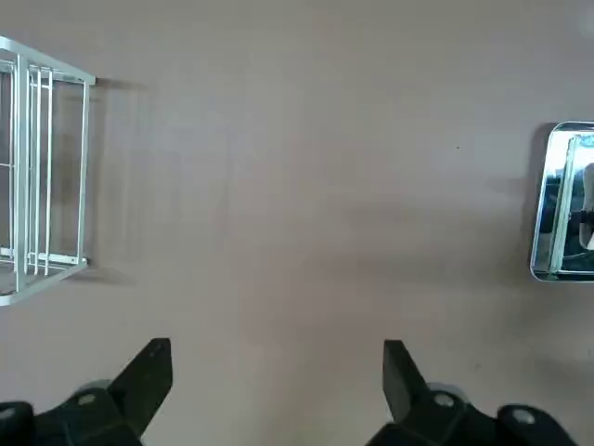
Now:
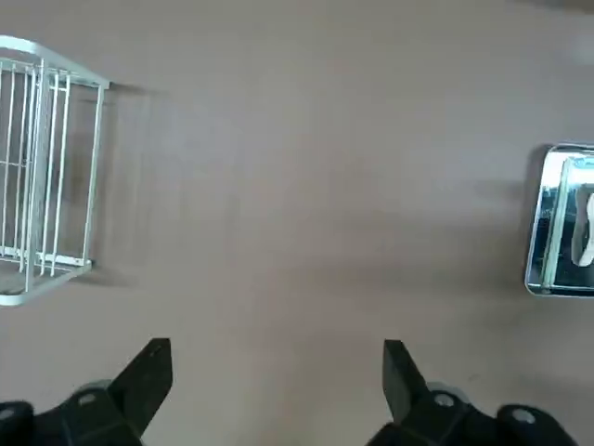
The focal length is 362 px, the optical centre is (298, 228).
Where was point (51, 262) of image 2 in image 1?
[45, 261]
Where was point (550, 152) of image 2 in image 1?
[555, 131]
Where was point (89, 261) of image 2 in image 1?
[84, 259]
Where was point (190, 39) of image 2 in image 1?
[175, 30]
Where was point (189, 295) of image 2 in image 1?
[185, 291]
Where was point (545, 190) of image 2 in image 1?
[549, 171]
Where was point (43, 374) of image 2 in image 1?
[44, 374]
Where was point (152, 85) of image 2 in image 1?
[138, 79]
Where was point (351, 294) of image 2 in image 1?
[349, 285]
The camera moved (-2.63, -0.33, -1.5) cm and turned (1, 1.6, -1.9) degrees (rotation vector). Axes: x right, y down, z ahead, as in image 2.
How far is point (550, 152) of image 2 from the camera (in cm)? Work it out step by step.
Same point in image 1: (555, 131)
Lens distortion: small
Corrected for the turn = (555, 131) rotated by (-1, -1.6, 1.9) degrees = (542, 148)
Parallax in x = 542 - 550 = -8 px, too small to triangulate
Estimated depth ≈ 61.5 cm
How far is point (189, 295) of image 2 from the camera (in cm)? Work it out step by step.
Same point in image 1: (185, 291)
Lens distortion: small
Corrected for the turn = (185, 291) rotated by (-1, -1.6, 1.9) degrees = (171, 294)
Parallax in x = 171 - 189 = -18 px
Pixels from centre = 171 - 298 = -127 px
Depth = (focal length · move right - pixels from centre · move ahead) / parallax = (362 · (-2.63) - (-127) · (-1.5)) / (-18) = (-952.06 - 190.5) / (-18) = -1142.56 / (-18) = 63.5 cm
